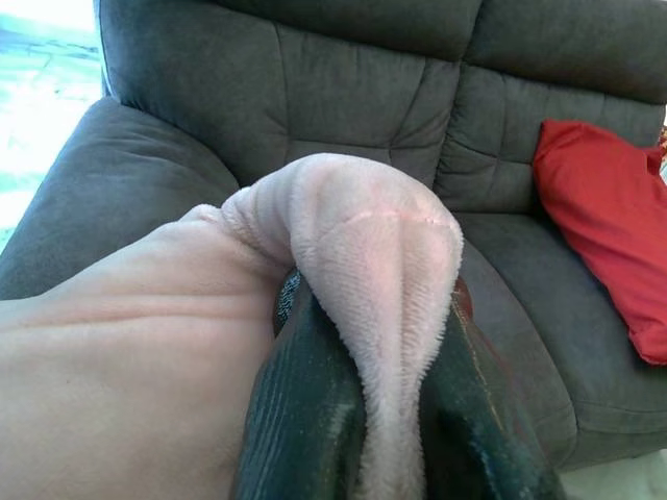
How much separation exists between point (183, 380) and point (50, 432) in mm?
26

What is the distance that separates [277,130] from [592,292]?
0.683 metres

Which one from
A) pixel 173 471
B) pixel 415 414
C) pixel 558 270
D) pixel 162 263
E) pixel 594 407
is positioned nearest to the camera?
pixel 415 414

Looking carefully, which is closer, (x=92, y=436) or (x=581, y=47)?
(x=92, y=436)

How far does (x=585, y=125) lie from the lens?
1.012 metres

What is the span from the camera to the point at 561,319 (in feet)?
2.482

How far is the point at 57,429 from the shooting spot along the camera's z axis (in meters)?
0.082

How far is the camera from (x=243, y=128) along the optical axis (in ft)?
2.410

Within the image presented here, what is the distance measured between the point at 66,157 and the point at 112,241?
22.4 centimetres

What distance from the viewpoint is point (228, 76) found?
27.64 inches

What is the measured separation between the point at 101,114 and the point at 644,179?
1.155 m

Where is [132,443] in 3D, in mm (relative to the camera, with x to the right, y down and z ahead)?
(-41, 39, 83)

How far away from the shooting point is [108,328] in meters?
0.098

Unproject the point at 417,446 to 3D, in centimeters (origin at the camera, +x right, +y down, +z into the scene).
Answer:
(1.1, 2.8, 5.7)

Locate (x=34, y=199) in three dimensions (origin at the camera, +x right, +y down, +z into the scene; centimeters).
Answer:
(-35.7, -5.5, 49.5)

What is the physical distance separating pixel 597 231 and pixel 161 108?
34.31 inches

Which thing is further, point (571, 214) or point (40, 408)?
point (571, 214)

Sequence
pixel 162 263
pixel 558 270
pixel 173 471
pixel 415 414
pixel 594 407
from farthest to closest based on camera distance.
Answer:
1. pixel 558 270
2. pixel 594 407
3. pixel 162 263
4. pixel 173 471
5. pixel 415 414

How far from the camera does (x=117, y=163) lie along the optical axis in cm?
56.1

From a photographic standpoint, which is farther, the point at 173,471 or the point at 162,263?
the point at 162,263

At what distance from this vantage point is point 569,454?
2.242ft

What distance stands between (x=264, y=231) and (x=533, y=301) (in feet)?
2.578

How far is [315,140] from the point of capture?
806mm
